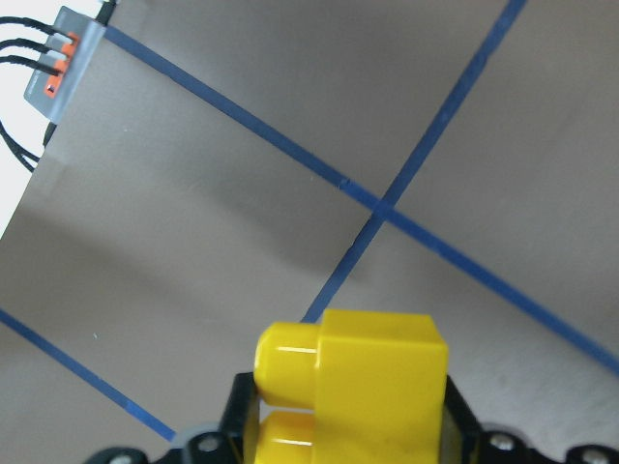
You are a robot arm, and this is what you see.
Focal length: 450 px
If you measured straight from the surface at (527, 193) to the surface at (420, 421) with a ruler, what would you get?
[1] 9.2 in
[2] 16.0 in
1

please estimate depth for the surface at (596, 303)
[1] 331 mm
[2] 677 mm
1

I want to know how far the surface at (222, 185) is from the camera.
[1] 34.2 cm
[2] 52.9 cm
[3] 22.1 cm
1

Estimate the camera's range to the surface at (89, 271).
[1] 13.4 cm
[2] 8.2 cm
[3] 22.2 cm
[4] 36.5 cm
4

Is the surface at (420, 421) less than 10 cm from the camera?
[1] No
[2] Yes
1

